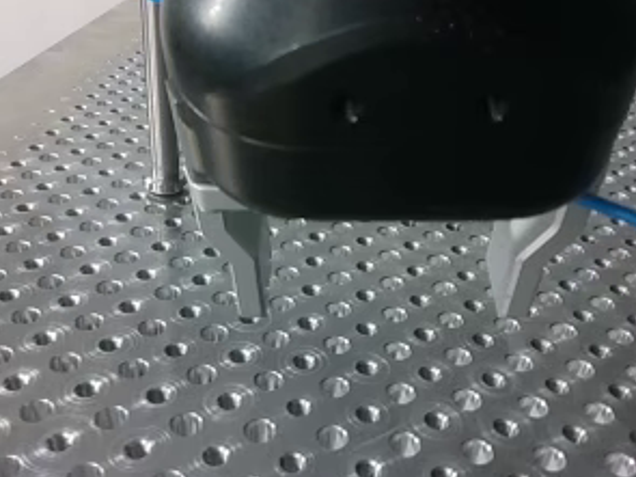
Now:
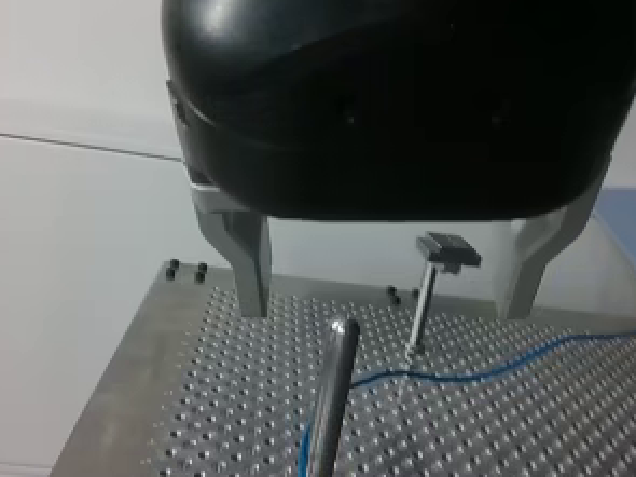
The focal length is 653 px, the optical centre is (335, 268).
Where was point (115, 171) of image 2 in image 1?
out of view
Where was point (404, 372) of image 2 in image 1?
hidden
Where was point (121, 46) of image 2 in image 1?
out of view
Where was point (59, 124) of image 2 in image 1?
out of view
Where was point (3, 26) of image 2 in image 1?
out of view
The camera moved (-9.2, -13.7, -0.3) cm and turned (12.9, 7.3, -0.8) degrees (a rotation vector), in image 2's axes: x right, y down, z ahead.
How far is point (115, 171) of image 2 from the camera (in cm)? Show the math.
Match in image 1: out of view, so can't triangulate
Depth by eye ~ 110.6 cm
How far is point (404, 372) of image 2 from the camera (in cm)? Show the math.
Match in image 1: hidden, so can't triangulate
Depth by eye ~ 54.5 cm
